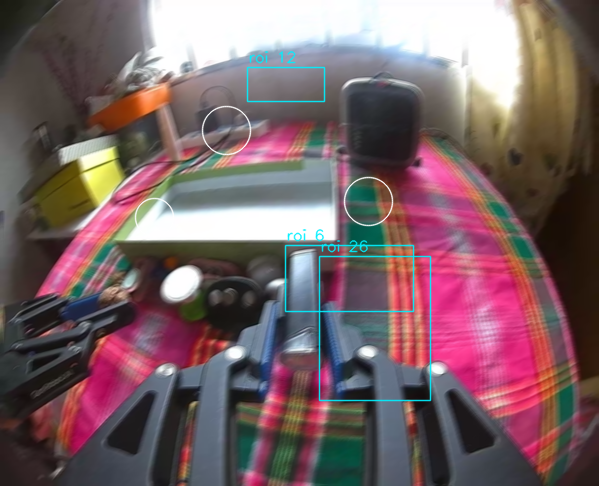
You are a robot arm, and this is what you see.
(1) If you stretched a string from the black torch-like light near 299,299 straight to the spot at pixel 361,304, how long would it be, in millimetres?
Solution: 74
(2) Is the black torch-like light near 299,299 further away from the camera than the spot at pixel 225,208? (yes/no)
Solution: no
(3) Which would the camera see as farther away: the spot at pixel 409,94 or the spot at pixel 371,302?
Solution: spot at pixel 409,94
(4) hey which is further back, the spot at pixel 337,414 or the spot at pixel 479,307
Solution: spot at pixel 479,307
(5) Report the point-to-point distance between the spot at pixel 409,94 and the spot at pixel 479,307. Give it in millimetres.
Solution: 269
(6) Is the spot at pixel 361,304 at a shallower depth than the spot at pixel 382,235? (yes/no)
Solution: yes
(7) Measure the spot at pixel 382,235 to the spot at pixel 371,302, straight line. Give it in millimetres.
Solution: 78
